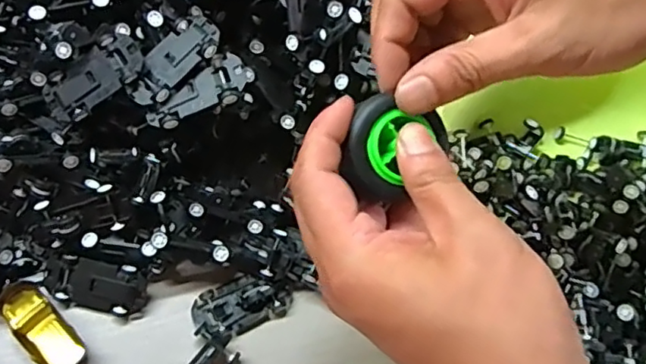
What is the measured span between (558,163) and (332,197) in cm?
27.0

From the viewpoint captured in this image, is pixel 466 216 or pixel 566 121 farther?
pixel 566 121

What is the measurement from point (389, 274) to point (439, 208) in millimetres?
38

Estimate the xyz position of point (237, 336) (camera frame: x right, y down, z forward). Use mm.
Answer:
(-56, 98, 382)

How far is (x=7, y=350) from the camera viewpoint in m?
0.356

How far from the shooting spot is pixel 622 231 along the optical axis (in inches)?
17.23

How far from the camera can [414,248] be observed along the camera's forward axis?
0.233 m

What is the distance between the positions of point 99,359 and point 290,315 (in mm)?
123

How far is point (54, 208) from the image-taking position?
1.157ft

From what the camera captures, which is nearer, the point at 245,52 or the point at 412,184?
the point at 412,184

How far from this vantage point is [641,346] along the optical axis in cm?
40.0

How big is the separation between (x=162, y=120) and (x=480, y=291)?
210 mm

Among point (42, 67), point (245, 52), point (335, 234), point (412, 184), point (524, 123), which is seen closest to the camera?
point (335, 234)

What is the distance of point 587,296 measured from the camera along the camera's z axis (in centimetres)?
39.1

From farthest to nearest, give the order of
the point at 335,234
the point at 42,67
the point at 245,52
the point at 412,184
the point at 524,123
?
the point at 524,123, the point at 245,52, the point at 42,67, the point at 412,184, the point at 335,234

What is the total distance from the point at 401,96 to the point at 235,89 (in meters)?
0.116

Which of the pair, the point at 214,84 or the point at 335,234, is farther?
the point at 214,84

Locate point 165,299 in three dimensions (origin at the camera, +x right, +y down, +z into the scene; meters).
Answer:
(-0.103, 0.076, 0.383)

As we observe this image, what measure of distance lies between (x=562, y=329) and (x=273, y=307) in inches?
8.15

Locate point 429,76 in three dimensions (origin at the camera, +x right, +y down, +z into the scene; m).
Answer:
(0.045, -0.046, 0.265)

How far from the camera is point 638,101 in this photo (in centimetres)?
47.1

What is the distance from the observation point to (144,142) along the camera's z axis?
376 mm

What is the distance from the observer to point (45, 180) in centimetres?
35.0
